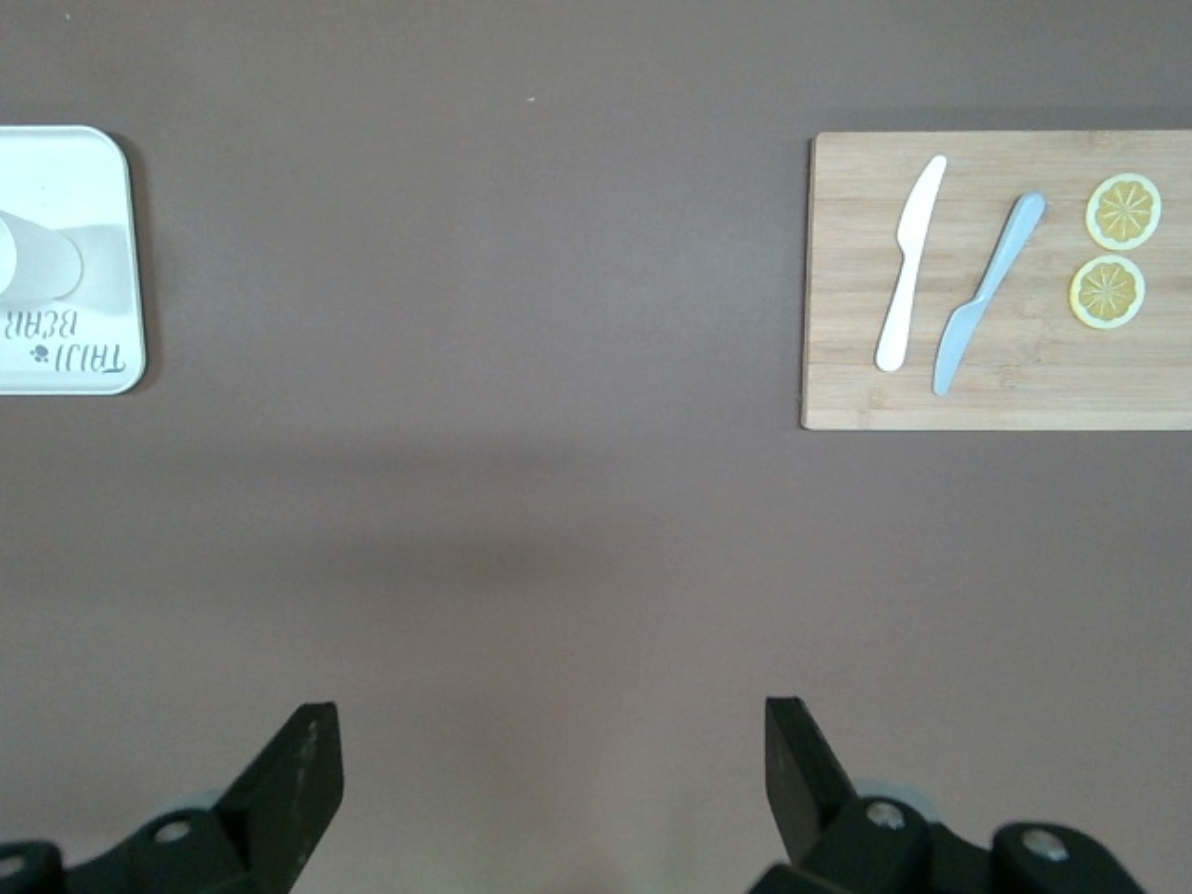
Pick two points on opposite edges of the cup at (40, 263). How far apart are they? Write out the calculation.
Actual size: about 6.0 cm
Edge pixels: (40, 226), (40, 300)
Size in the image = 300 - 226 = 74 px
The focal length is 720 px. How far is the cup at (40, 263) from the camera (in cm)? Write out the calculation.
Distance = focal length * actual size / size in the image = 720 * 6.0 / 74 = 58.4 cm
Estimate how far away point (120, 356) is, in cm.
61.7
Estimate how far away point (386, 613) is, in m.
0.64
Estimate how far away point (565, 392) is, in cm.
61.4
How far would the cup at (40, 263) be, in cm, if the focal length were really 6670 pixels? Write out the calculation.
Distance = focal length * actual size / size in the image = 6670 * 6.0 / 74 = 540.8 cm
